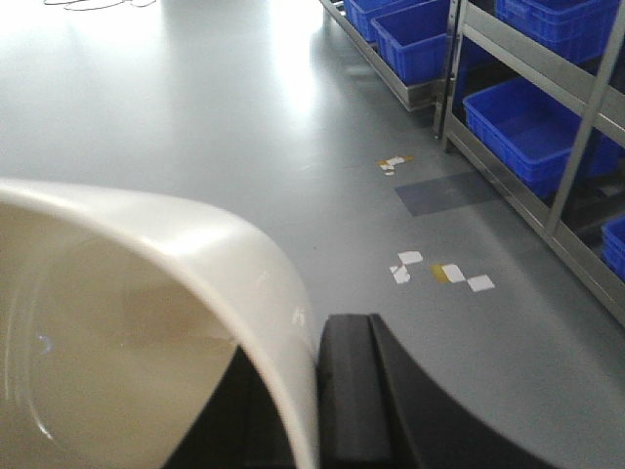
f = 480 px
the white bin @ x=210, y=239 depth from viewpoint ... 10.2 centimeters
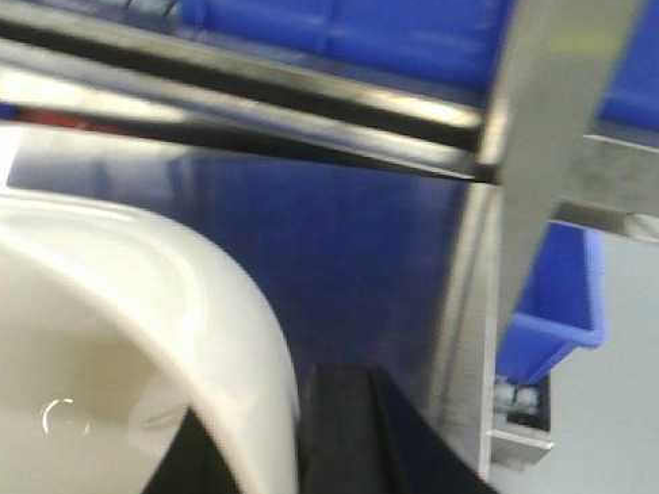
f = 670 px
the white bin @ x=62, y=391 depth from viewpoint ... 17.3 centimeters
